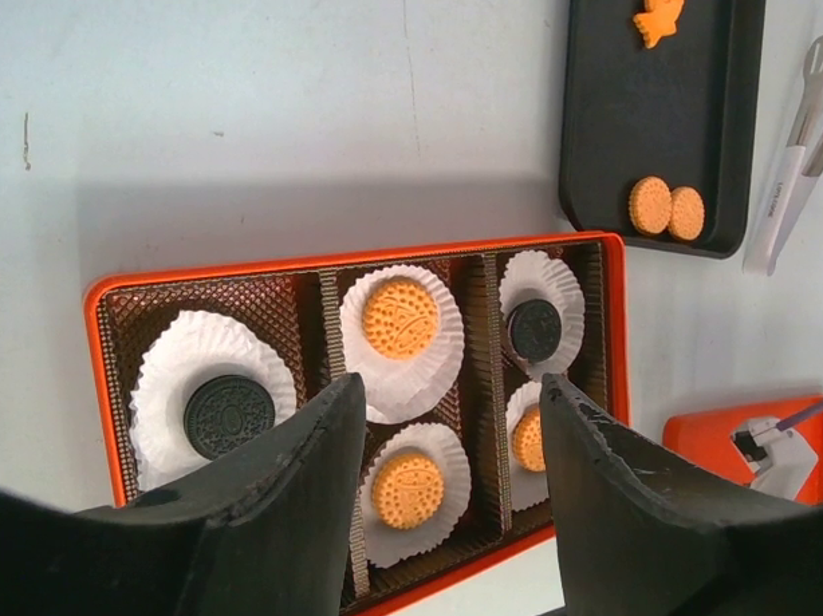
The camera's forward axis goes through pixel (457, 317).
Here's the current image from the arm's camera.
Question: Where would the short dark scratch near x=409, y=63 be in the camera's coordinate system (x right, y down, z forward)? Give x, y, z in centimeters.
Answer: [-3.0, -15.9, 35.9]

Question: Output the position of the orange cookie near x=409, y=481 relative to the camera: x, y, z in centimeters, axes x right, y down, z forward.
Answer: [-3.0, 10.5, 36.6]

